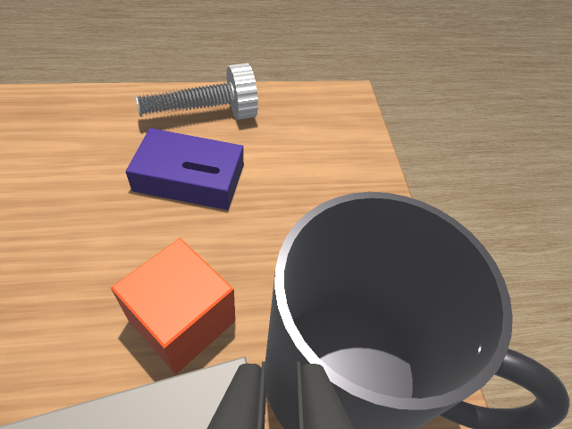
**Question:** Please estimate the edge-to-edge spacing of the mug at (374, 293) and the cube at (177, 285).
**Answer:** 0.022 m

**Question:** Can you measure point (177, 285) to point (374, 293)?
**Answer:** 0.097 m

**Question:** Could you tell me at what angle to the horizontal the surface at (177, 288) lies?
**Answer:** 0°

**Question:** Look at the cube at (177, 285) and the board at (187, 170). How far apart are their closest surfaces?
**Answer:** 0.050 m

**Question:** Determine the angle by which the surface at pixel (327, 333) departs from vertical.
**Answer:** 90°

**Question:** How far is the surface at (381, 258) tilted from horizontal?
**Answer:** 90°

